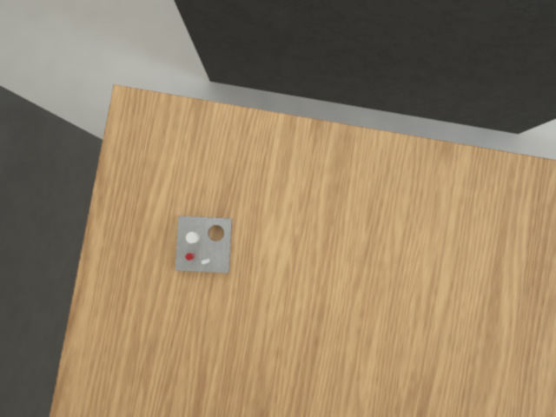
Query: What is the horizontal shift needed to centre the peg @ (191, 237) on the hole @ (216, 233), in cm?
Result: 3.6 centimeters
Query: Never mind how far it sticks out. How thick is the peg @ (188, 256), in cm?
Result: 1.1 centimeters
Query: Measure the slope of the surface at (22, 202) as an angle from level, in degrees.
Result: 90 degrees
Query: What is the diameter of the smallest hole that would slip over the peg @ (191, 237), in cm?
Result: 1.7 centimeters
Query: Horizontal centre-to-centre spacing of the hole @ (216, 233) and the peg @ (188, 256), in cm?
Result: 5.4 centimeters
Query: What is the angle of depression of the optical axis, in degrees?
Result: 87 degrees
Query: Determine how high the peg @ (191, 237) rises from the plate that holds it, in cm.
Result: 2.0 centimeters
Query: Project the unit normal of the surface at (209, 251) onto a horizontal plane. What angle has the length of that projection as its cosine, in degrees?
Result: 90 degrees
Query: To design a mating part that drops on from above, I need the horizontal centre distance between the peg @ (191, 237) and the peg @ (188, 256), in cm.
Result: 3.0 centimeters
